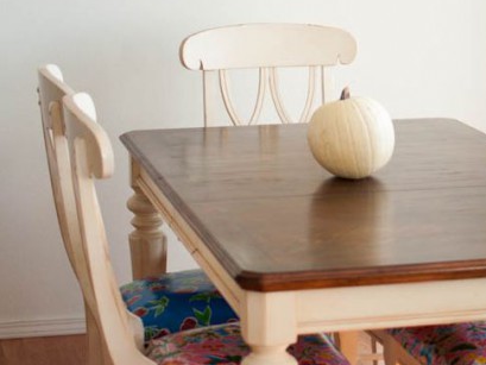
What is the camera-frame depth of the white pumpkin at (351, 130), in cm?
286.9
